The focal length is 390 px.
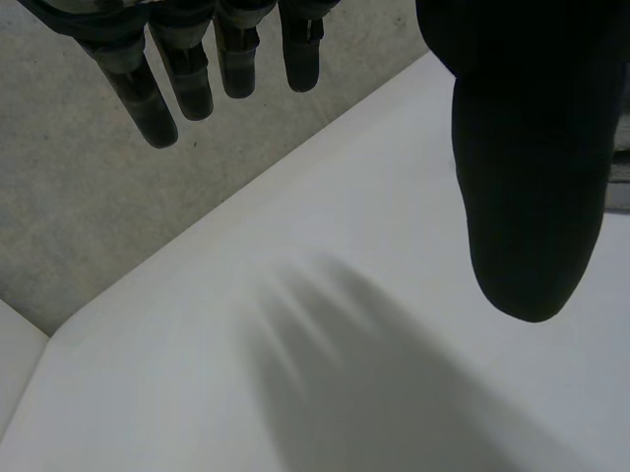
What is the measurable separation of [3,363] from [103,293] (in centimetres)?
14.7

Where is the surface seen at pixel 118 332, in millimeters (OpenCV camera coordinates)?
(-247, 117, 480)

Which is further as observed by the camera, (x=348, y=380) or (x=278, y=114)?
(x=278, y=114)

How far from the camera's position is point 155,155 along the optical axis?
58.7cm

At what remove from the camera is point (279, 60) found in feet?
2.031

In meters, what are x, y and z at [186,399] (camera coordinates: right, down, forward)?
(-0.116, 0.145, 0.346)

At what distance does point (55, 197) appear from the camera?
0.551 meters

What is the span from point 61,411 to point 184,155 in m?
0.376

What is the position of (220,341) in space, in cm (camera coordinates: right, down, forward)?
(-9.6, 10.3, 38.7)

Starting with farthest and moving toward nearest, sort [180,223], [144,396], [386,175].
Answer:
1. [180,223]
2. [386,175]
3. [144,396]

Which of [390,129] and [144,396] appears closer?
[144,396]

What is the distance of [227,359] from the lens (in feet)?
1.188

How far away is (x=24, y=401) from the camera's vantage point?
1.472ft

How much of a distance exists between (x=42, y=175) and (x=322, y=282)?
0.441 metres

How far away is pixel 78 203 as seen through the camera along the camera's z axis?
0.563m

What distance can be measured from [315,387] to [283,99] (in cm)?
49.5

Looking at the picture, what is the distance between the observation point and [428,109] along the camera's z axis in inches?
21.41

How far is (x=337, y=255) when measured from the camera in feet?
1.327

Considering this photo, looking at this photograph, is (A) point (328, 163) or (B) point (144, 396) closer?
(B) point (144, 396)

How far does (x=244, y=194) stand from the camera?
0.626m

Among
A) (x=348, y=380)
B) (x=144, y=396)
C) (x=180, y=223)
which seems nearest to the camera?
(x=348, y=380)

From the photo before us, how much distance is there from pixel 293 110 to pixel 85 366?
1.576ft

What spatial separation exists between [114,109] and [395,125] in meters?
0.404
